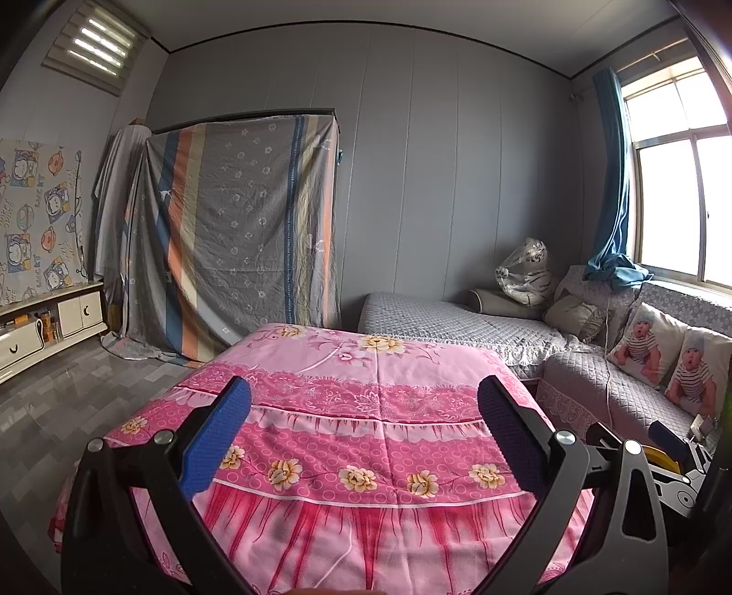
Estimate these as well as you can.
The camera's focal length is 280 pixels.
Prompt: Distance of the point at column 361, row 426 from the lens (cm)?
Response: about 41.6 cm

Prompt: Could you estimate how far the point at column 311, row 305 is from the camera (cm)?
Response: about 163.4 cm

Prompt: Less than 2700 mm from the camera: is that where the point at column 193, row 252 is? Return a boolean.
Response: true

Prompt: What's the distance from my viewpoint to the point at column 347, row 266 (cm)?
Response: about 212.0 cm

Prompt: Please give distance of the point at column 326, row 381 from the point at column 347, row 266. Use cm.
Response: about 162.8 cm

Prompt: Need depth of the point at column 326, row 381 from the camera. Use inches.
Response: about 21.4 in

